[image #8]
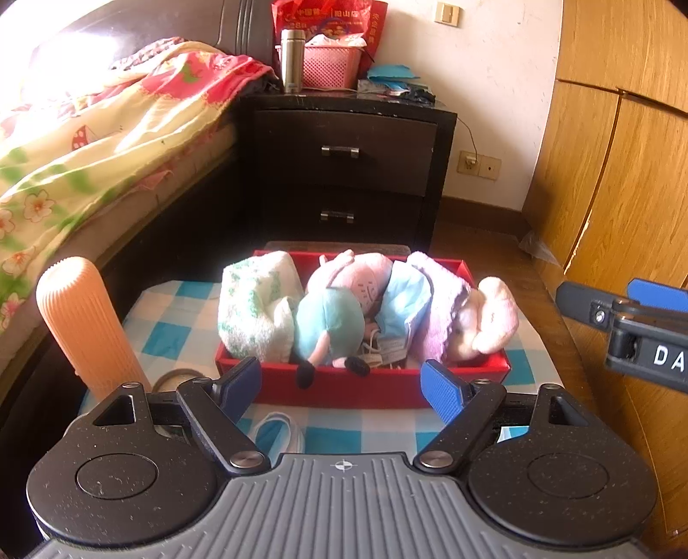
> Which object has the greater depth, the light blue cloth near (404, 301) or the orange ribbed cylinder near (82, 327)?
The light blue cloth
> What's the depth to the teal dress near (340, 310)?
29.1 centimeters
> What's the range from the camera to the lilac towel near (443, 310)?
30.2 centimeters
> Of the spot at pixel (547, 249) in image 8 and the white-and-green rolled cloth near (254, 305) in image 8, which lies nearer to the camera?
The white-and-green rolled cloth near (254, 305) in image 8
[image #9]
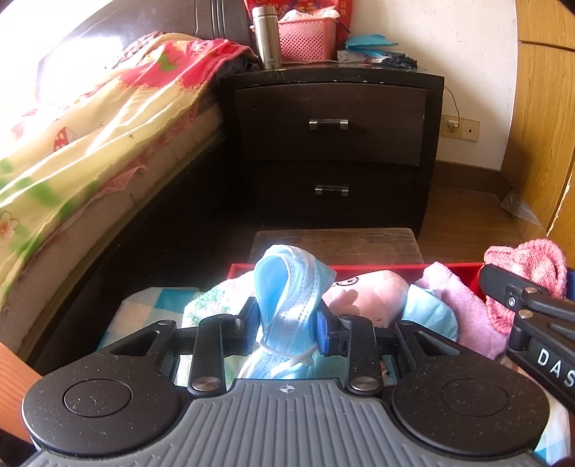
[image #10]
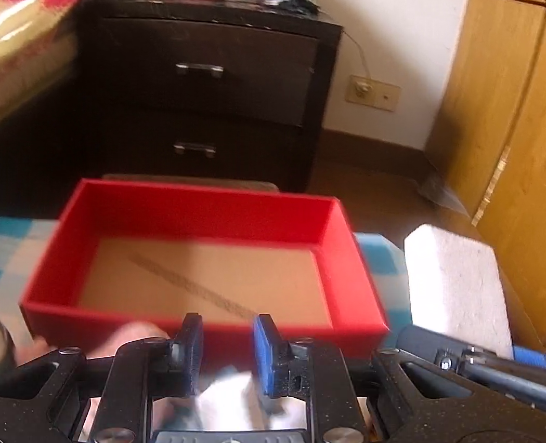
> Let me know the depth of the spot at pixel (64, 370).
7.5 centimeters
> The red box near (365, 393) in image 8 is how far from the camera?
29.4 centimeters
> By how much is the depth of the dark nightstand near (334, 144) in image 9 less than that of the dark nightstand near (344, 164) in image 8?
14.6 centimeters
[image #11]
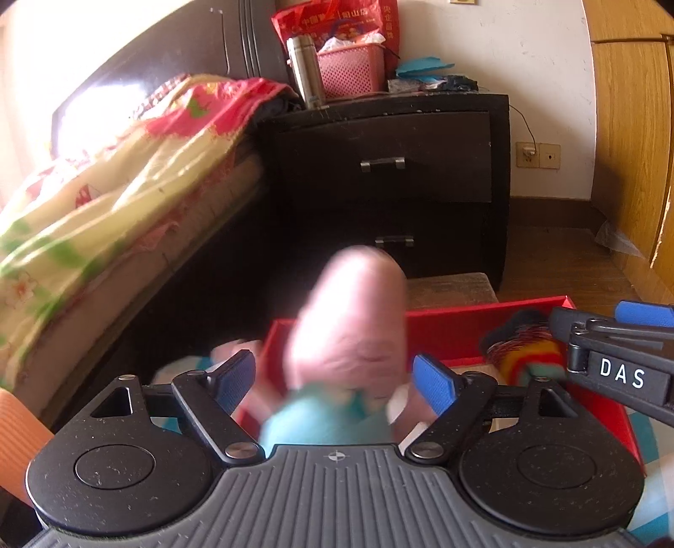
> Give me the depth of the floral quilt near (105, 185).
47.4 centimeters
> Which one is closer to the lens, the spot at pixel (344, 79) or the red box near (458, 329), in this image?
The red box near (458, 329)
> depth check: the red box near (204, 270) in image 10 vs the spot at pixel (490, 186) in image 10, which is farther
The spot at pixel (490, 186) in image 10
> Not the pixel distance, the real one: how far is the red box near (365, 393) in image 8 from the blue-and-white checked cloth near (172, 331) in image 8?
25.7 centimeters
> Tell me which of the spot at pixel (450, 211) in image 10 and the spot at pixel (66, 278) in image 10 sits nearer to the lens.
The spot at pixel (66, 278) in image 10
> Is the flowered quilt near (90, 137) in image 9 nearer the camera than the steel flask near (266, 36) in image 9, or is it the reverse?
The flowered quilt
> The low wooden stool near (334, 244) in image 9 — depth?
41.4 centimeters
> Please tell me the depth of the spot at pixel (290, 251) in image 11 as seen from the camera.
79.4 centimeters
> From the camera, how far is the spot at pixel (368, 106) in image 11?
55.0 centimeters
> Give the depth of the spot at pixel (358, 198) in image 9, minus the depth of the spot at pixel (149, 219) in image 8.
22.5 centimeters
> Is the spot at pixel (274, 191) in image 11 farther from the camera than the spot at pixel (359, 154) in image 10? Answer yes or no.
No
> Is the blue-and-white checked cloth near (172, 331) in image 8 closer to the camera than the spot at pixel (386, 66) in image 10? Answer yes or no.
Yes
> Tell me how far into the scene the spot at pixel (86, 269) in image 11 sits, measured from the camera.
27.2 centimeters
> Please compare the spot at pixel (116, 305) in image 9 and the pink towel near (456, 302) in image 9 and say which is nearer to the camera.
The pink towel near (456, 302) in image 9
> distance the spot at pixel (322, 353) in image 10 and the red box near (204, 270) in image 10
31.1 centimeters
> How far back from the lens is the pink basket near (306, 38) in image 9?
58.7 centimeters
